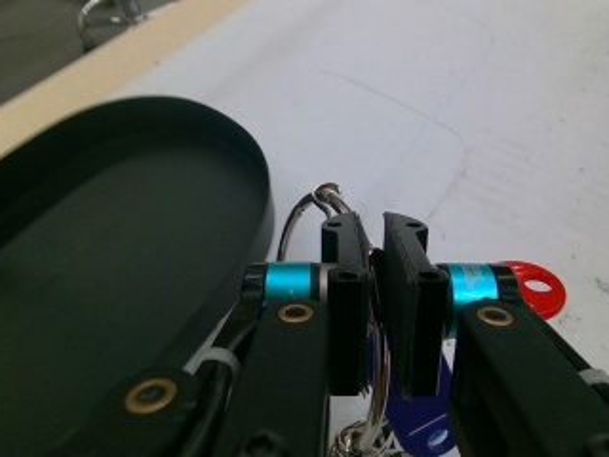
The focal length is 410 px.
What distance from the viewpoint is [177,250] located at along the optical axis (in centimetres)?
23.9

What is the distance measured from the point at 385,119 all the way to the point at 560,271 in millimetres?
149

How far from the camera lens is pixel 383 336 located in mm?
95

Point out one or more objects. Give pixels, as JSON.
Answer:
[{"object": "metal key ring", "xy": [313, 204]}]

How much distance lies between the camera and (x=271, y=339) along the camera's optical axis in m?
0.07

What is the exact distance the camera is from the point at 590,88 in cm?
29.9

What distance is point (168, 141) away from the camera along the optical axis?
0.925 ft

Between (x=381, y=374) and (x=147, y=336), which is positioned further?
(x=147, y=336)

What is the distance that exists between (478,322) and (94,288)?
0.706ft

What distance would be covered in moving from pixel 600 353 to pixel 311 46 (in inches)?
11.43

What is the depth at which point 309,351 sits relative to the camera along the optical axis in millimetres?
62

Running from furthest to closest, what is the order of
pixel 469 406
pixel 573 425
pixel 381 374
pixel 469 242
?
pixel 469 242, pixel 381 374, pixel 469 406, pixel 573 425

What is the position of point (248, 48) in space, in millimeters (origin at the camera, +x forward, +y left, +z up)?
(336, 45, 145)

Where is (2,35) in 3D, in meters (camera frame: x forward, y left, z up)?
(1.473, 1.027, 0.660)

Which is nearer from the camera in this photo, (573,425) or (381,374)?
(573,425)

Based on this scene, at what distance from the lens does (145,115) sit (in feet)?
0.90

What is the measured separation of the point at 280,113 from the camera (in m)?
0.30

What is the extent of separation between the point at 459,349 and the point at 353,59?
0.973 ft
